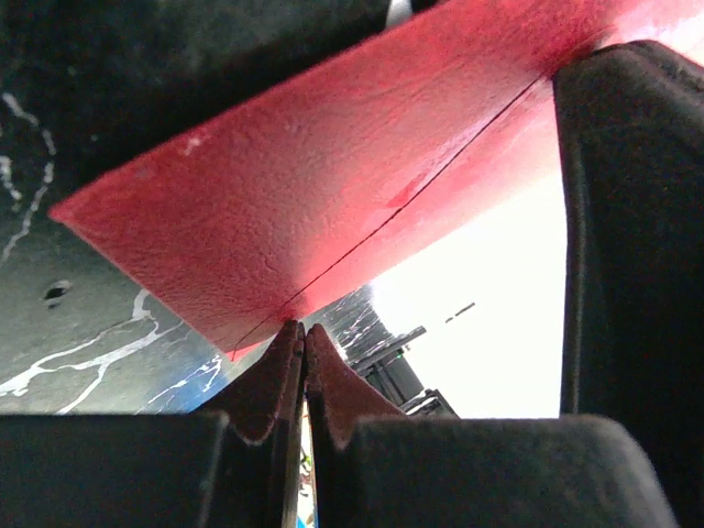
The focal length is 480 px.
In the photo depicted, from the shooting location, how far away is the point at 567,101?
0.282 feet

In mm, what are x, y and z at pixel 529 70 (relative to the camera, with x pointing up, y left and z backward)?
(31, -28, -79)

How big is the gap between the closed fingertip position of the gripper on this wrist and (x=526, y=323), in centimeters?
71.0

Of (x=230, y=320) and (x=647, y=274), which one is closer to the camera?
(x=647, y=274)

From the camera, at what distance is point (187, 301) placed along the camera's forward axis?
0.258ft

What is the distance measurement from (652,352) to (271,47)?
0.075m

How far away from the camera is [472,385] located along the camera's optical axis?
0.846 metres

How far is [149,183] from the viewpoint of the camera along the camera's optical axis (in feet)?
0.156

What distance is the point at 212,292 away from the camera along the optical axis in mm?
81

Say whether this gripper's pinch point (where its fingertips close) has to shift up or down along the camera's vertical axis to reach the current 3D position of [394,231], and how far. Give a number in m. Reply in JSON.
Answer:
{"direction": "up", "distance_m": 0.027}

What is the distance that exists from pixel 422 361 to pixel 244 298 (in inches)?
32.49

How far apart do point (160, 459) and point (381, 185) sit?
6.3cm

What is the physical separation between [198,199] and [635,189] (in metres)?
0.068

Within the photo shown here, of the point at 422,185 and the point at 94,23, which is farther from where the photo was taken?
the point at 422,185

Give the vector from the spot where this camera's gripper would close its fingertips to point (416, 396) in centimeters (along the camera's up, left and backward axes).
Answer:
(-14.1, -9.3, -43.5)

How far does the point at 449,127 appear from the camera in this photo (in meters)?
0.079

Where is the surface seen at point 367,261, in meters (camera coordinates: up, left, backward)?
(0.001, -0.004, -0.126)

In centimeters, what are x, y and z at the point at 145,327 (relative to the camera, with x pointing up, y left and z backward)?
(-1.1, 3.7, -8.2)

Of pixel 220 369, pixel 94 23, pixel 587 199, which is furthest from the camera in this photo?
pixel 220 369

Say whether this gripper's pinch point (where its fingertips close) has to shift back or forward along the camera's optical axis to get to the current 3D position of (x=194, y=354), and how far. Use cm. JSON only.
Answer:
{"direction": "back", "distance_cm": 3.5}

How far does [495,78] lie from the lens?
7.4 centimetres

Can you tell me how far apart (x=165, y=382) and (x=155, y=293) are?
0.205 ft

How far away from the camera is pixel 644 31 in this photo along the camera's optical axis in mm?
92

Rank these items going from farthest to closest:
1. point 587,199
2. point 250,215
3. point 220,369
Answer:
1. point 220,369
2. point 587,199
3. point 250,215

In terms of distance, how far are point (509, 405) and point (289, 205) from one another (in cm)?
83.3

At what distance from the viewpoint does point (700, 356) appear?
0.076 metres

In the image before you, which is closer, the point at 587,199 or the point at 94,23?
the point at 94,23
